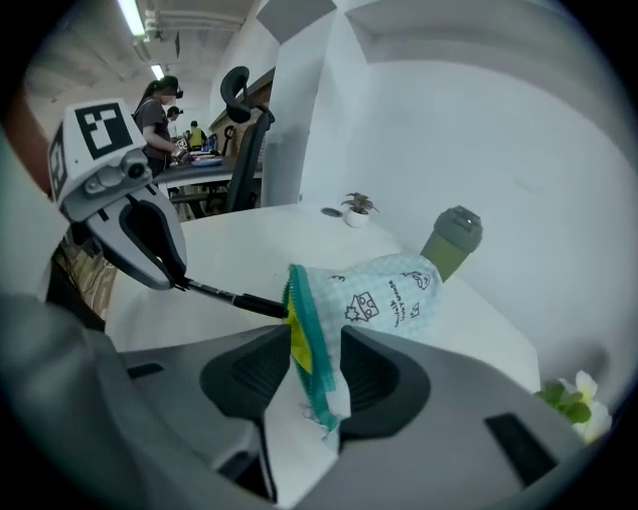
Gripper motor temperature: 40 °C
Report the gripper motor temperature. 40 °C
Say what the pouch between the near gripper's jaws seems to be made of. Fabric, with a teal zipper edge
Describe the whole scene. A gripper in the foreground holds a light, patterned pouch with a teal edge over a white table, while a second gripper on the left points a black pen at its opening. A green bottle and a small plant in a white pot stand further back on the table. Behind them are a black office chair and several people in a room with ceiling lights.
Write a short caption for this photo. Two grippers work at a white table, one holding an open pouch and the other a black pen.
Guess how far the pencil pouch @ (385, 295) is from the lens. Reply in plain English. The camera is 5.3 inches from the pencil pouch @ (385, 295).
